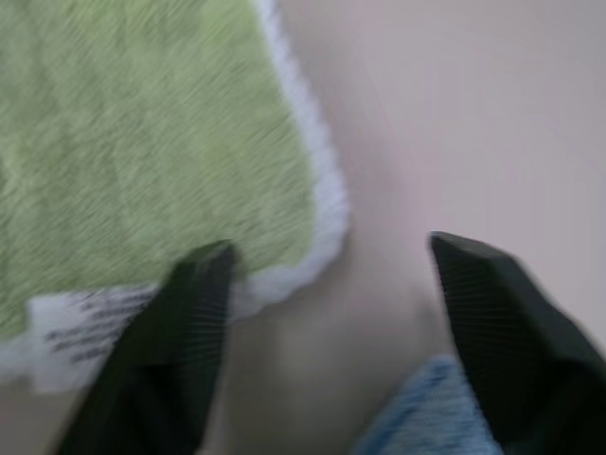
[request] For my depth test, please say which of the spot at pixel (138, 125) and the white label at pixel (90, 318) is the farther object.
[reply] the spot at pixel (138, 125)
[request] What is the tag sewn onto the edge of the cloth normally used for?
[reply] Giving product or care information
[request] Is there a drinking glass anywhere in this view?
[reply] No, there is no drinking glass in view.
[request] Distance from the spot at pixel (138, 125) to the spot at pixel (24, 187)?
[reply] approx. 34 mm
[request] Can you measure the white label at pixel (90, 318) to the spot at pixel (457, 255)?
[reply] approx. 87 mm
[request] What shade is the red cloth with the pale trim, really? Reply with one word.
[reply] Green
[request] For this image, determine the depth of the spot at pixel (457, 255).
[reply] approx. 86 mm
